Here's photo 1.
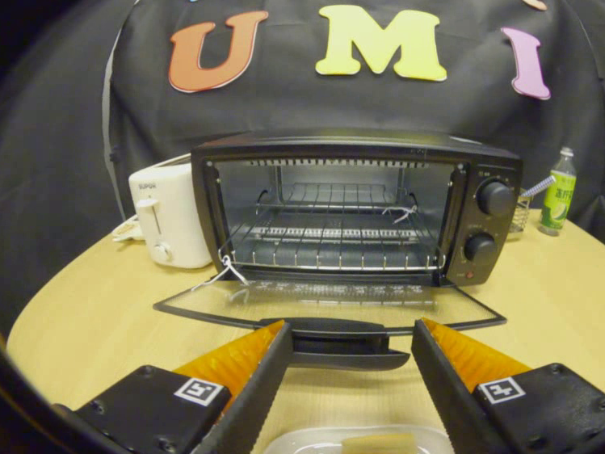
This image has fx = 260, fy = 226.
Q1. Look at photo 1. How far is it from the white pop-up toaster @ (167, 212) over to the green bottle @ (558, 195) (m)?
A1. Approx. 0.651 m

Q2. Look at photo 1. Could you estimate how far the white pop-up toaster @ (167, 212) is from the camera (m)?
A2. Approx. 0.309 m

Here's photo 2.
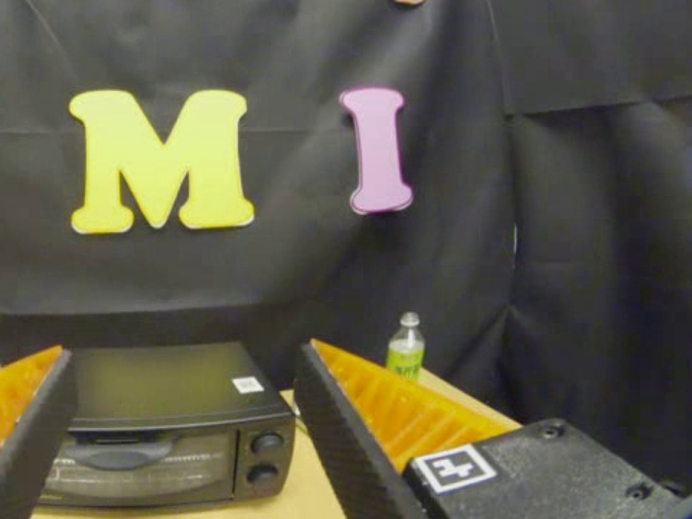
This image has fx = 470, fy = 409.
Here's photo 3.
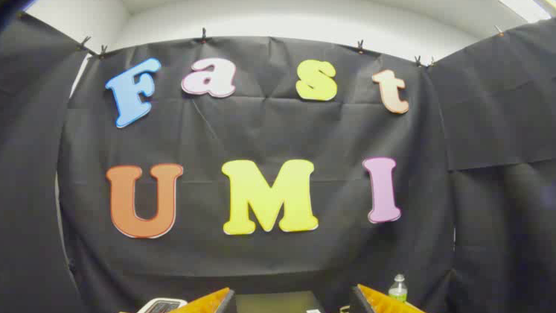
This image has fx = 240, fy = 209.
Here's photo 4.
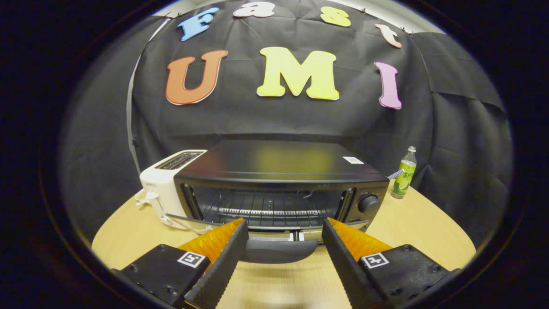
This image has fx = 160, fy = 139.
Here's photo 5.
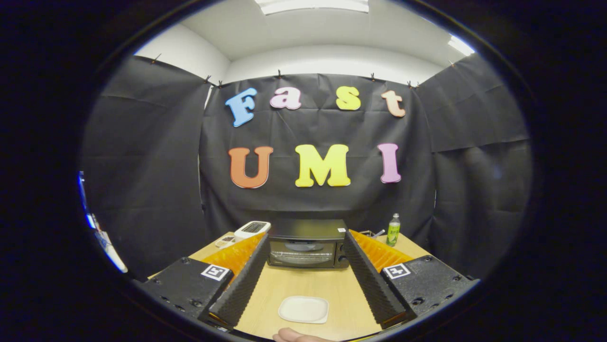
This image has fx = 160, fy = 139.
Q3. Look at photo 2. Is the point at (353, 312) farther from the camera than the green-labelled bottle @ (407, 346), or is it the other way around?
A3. The point at (353, 312)

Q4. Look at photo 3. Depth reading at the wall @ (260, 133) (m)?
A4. Approx. 0.987 m

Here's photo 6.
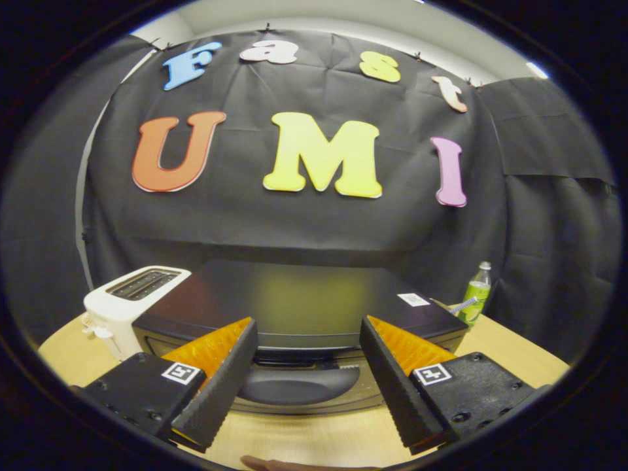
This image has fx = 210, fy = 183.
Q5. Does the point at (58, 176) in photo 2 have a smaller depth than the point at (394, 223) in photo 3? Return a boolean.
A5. True

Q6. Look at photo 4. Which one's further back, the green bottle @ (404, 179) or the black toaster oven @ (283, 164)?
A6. The green bottle

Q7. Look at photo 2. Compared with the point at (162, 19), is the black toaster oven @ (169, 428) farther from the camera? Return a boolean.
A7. False

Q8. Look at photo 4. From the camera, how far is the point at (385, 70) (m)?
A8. Approx. 0.533 m

